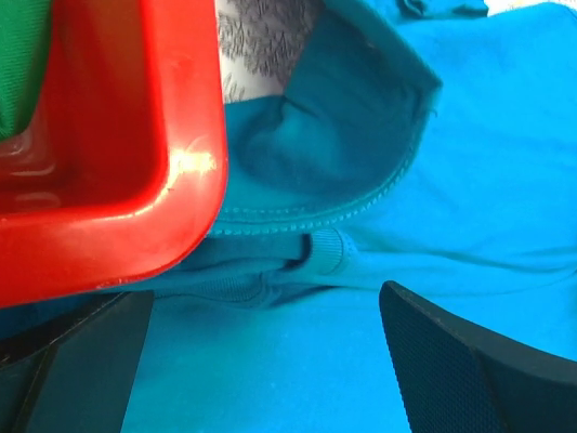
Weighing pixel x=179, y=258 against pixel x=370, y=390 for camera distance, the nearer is pixel x=179, y=258.
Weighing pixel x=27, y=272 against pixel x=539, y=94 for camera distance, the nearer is pixel x=27, y=272.
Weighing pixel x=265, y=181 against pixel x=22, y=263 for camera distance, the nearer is pixel x=22, y=263.
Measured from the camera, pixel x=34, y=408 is three inches away.
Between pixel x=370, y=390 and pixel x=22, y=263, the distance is eight inches.
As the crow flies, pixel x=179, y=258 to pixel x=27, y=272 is one inch.
